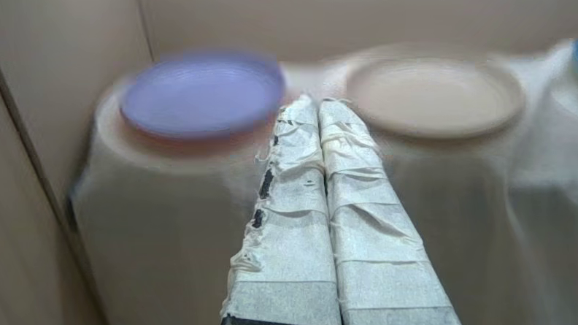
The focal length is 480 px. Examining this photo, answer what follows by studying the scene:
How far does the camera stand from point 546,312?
50.1 cm

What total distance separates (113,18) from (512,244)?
0.568m

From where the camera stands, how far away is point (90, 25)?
0.577 m

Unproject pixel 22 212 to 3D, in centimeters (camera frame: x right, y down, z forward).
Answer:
(-25.4, 4.7, 44.7)

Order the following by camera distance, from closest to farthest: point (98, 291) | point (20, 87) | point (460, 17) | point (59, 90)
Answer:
1. point (20, 87)
2. point (59, 90)
3. point (98, 291)
4. point (460, 17)

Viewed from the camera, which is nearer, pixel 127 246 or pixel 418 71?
pixel 127 246

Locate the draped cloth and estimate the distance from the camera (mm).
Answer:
(540,224), 474 mm

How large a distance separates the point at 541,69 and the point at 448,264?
28.3cm

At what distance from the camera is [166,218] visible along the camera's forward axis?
49.1 centimetres

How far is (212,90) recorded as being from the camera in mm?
597

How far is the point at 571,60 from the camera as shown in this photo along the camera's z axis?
1.901 feet

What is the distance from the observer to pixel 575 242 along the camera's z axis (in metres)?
0.478

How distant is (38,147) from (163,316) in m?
0.245

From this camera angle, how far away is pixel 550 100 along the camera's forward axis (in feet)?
1.759

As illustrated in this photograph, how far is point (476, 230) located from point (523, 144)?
101mm

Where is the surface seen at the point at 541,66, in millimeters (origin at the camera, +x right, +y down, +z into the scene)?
(322, -123, 607)

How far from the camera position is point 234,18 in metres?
0.742
